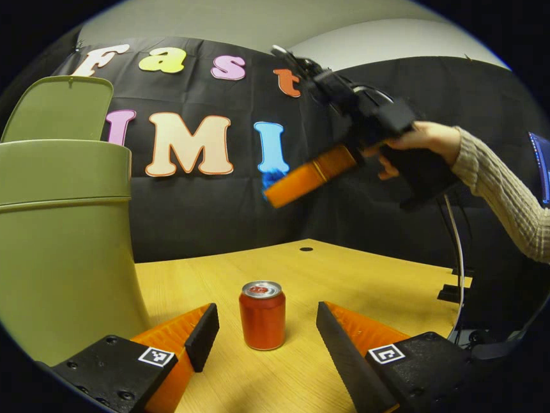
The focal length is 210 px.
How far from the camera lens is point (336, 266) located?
56.4 cm

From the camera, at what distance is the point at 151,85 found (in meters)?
0.567

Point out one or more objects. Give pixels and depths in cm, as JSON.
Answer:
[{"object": "can", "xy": [262, 314], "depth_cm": 19.8}]

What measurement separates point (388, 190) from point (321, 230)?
0.368m

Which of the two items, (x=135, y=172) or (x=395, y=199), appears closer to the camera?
(x=135, y=172)

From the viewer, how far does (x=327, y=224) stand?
2.843ft

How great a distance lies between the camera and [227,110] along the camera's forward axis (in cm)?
76.5

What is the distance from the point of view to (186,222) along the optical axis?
0.678 m

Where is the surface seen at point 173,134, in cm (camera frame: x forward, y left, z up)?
(64.0, 37.2, 30.9)

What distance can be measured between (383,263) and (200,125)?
86.3 cm

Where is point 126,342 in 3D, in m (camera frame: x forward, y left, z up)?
(0.053, 0.069, -0.072)

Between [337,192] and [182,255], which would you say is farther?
[337,192]

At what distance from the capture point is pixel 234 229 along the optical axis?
2.555ft

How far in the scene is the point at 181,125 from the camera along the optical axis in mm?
656

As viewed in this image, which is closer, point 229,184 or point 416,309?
point 416,309

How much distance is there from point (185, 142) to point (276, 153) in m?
0.399

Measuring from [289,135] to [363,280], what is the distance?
2.571 feet

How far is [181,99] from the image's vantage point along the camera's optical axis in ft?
2.130
